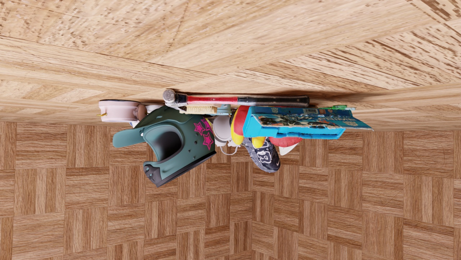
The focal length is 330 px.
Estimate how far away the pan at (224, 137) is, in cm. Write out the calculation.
Edges: (209, 124), (278, 164)
True size parallel to the image plane ≈ 31.2 cm
Size in the image = √((278 − 209)² + (164 − 124)²) = 80 px
Depth = focal length × true size / size in the image = 330 × 31.2 / 80 = 128.7 cm
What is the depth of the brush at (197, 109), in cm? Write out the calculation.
Edges: (179, 109), (217, 109)
True size parallel to the image plane ≈ 10.0 cm
Size in the image = 217 − 179 = 38 px
Depth = focal length × true size / size in the image = 330 × 10.0 / 38 = 86.8 cm
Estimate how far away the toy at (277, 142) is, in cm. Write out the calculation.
Edges: (237, 108), (295, 144)
True size parallel to the image plane ≈ 18.3 cm
Size in the image = √((295 − 237)² + (144 − 108)²) = 68 px
Depth = focal length × true size / size in the image = 330 × 18.3 / 68 = 88.8 cm
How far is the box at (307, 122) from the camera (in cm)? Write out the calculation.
Edges: (243, 124), (371, 127)
True size parallel to the image plane ≈ 28.4 cm
Size in the image = √((371 − 243)² + (127 − 124)²) = 128 px
Depth = focal length × true size / size in the image = 330 × 28.4 / 128 = 73.2 cm
